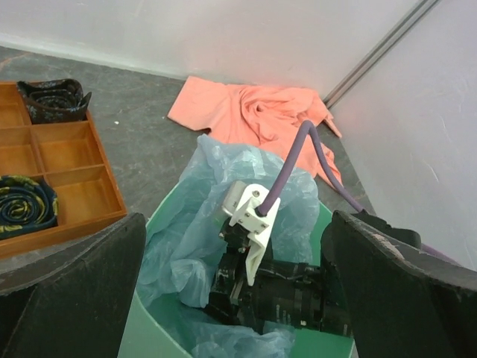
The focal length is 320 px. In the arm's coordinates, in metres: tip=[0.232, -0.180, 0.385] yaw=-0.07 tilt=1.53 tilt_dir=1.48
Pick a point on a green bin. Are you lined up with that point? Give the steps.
Green bin: pixel (147, 341)
Where the gripper would land if lowered straight down: (101, 348)
Error right in the image ≈ 0.001 m
Error up in the image ≈ -0.029 m, after correcting for the viewing angle (in raw pixels, the point is above the landing spot)
Image right, in the arm's axes = (cos(yaw), sin(yaw)) = (cos(-0.07), sin(-0.07)) = (0.998, -0.070)
Image up, in the arm's axes = (-sin(yaw), cos(yaw)) = (0.070, 0.998)
Move = error right * image right + error up * image up = 0.001 * (0.998, -0.070) + (-0.029) * (0.070, 0.998) = (-0.001, -0.029) m
New position = tip + move = (0.232, -0.180) + (-0.001, -0.029) = (0.231, -0.209) m
Length of the move = sqrt((-0.001)^2 + (-0.029)^2) = 0.029 m
Lined up (within 0.02 m)? 0.029 >= 0.02, so no
